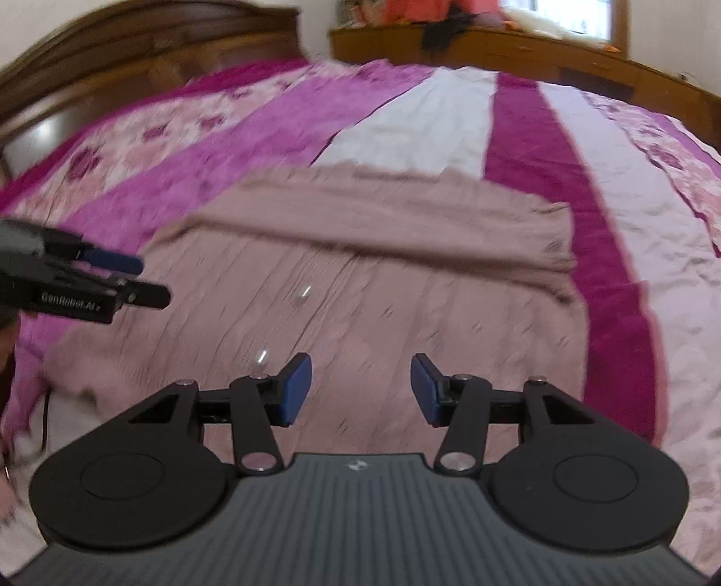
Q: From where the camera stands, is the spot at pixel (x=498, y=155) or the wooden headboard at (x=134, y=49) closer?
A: spot at pixel (x=498, y=155)
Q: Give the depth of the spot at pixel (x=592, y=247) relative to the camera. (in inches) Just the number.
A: 11.9
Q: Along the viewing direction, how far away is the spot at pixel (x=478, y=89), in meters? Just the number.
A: 0.936
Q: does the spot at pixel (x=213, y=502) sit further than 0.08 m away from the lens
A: Nope
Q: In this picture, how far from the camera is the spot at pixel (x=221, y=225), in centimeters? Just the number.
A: 36.5
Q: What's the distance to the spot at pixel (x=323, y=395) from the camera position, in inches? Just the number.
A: 8.7
